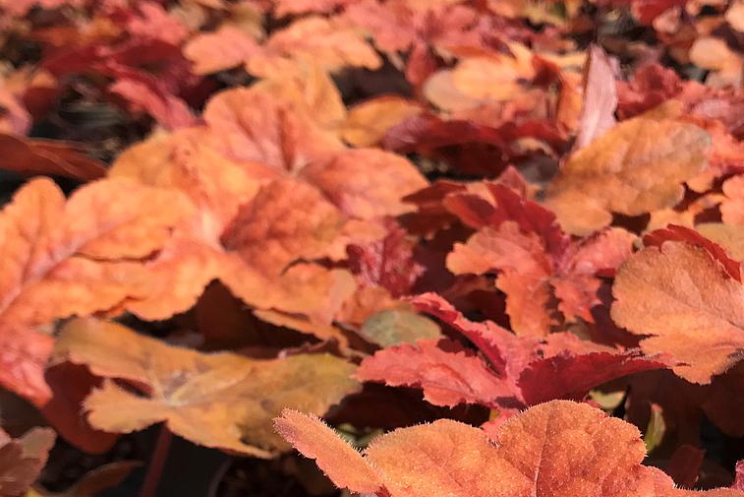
How much distance separates the camera from the shaded leaf at [197, 387]? [m] Use a full sentence.
The picture puts the shaded leaf at [197, 387] at a depth of 0.513 m.
How long would the shaded leaf at [197, 387] be if I held it up to a ruler? [m] Use a full sentence.
The maximum extent of the shaded leaf at [197, 387] is roughly 0.107 m.
